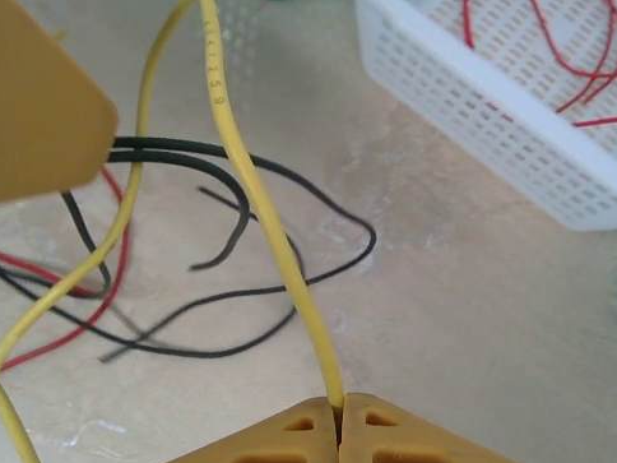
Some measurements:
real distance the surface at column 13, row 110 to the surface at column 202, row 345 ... 22.5 cm.
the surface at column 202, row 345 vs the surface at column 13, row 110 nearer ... The surface at column 13, row 110.
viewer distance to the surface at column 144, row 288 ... 28.6 cm.
